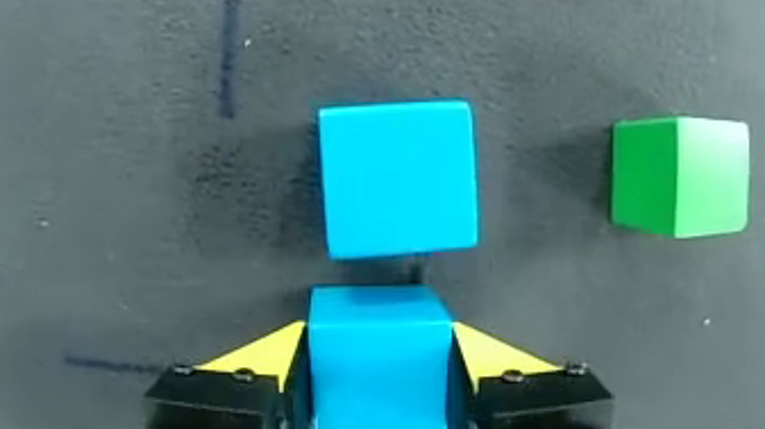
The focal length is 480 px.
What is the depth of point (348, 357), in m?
0.09
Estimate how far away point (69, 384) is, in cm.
11.1
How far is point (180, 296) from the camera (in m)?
0.12
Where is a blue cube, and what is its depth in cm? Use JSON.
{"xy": [398, 162], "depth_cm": 9.3}
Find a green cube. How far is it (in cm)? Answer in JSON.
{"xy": [682, 171], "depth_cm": 9.9}
